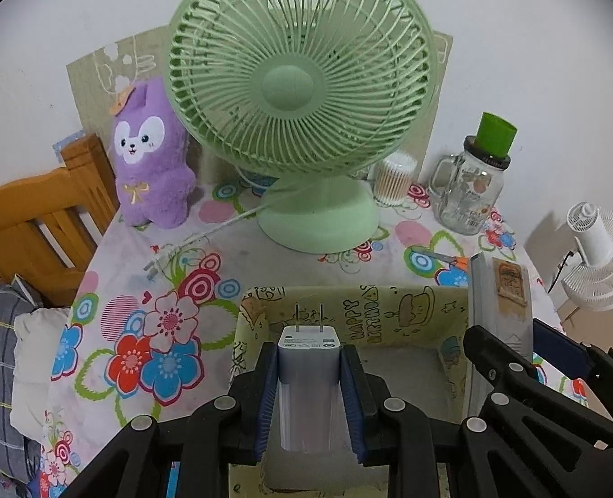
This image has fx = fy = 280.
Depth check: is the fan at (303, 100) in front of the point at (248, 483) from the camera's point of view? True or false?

false

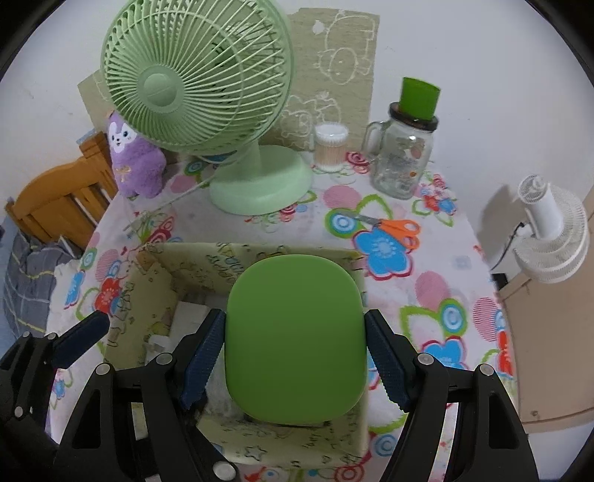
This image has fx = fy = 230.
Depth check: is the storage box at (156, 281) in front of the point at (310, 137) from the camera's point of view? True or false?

true

